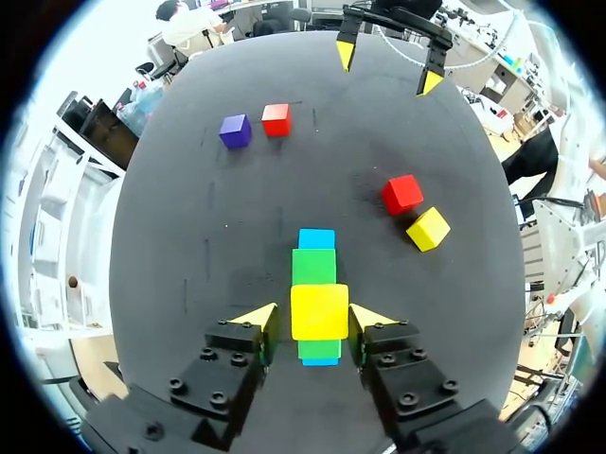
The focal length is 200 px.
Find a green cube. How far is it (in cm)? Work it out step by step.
Location: (314, 265)
Edges: (293, 267), (335, 267)
Span in the image = 335 − 293 = 42 px
Physical span ≈ 3.0 cm
Depth = focal length × physical span ÷ span in the image = 200 × 3.0 ÷ 42 = 14.3 cm
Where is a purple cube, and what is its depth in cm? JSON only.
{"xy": [237, 131], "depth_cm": 20.5}
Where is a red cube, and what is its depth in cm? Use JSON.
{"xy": [402, 194], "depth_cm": 18.1}
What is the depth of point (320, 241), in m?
0.170
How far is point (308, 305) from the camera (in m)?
0.101
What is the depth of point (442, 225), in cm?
17.2
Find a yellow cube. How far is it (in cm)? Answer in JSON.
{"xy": [318, 306], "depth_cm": 10.0}
